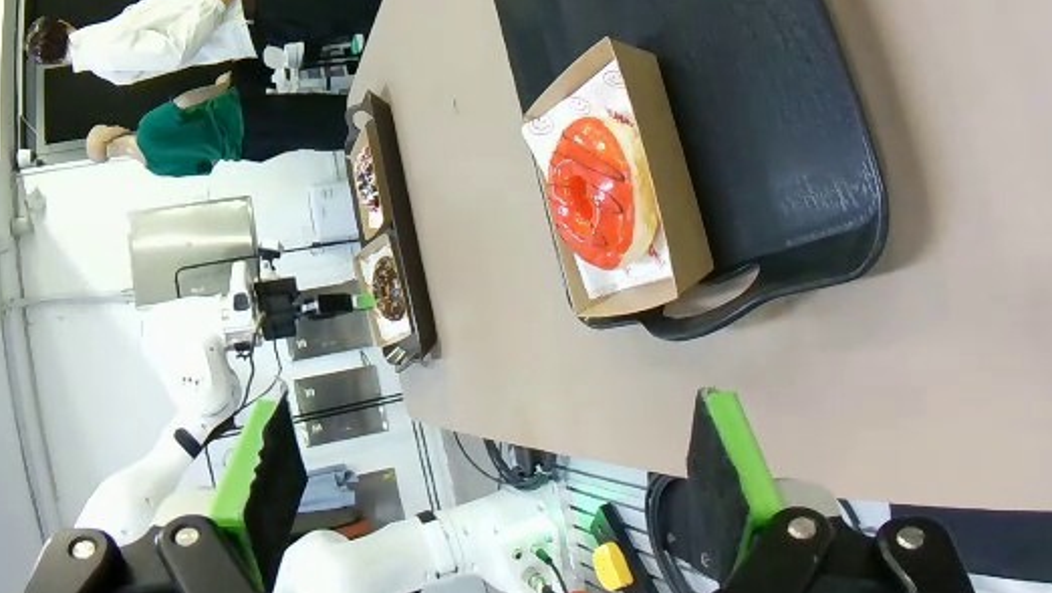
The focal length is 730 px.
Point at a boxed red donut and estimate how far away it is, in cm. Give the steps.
Pixel: (599, 132)
Opposite edges: (578, 56), (649, 307)
Span in the image = √((649 − 578)² + (307 − 56)²) = 261 px
Actual span ≈ 14.8 cm
Depth = focal length × actual span ÷ span in the image = 730 × 14.8 ÷ 261 = 41.4 cm
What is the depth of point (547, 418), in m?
0.642
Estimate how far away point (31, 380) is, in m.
3.716
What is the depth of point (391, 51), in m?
0.973
